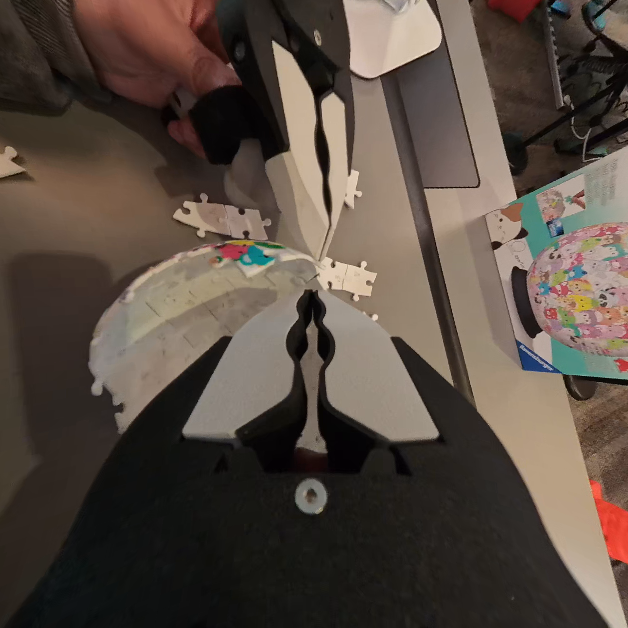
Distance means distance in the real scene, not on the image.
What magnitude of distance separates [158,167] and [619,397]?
8.022ft

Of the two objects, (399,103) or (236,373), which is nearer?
(236,373)

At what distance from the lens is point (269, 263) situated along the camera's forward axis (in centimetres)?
11.4

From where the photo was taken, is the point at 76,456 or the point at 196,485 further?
the point at 76,456

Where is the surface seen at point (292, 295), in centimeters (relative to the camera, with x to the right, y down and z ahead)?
(-1.0, -0.8, 11.8)

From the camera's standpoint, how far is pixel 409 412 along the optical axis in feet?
0.227

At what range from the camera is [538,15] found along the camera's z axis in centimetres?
176.1

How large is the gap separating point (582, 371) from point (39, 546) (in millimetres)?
440

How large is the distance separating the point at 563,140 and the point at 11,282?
2543 millimetres

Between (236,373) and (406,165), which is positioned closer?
(236,373)

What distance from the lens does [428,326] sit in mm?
269

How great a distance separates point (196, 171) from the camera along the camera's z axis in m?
0.204

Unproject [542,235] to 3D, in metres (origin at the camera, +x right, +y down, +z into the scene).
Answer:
(0.233, -0.080, 0.268)

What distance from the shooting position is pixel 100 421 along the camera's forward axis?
16.5 cm

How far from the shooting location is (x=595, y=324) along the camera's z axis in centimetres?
24.5

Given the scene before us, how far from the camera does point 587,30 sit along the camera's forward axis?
1.992 m

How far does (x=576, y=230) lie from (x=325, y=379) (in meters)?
0.307
